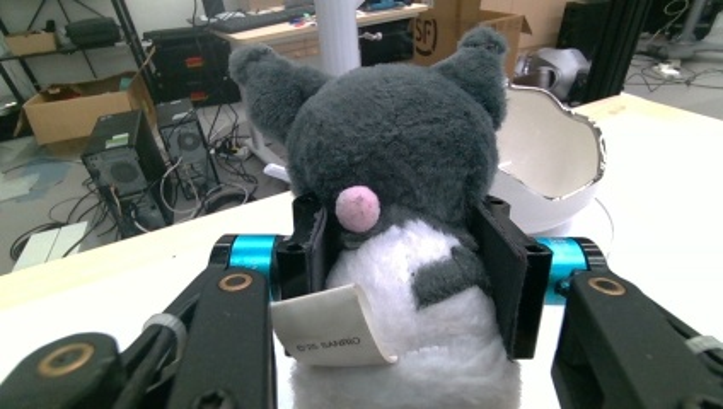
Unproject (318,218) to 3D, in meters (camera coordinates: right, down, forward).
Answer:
(-0.010, 0.003, 0.087)

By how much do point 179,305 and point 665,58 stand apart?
144.05 inches

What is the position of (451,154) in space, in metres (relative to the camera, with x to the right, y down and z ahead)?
(0.020, -0.011, 0.082)

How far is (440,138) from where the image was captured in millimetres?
81

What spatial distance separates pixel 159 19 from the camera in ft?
8.13

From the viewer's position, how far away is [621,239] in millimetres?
303

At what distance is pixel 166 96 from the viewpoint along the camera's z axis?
244.2 centimetres

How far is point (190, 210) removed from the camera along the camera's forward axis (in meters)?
1.51

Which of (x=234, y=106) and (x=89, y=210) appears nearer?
(x=89, y=210)

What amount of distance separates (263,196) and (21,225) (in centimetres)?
101.3

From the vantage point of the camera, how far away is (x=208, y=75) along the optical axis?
2438mm

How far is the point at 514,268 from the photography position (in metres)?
0.07

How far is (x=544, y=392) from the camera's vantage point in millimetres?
206

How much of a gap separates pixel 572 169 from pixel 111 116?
1705 mm

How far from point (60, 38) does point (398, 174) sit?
3107 mm

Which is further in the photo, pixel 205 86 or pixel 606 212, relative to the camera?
pixel 205 86

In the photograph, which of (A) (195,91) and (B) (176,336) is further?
(A) (195,91)
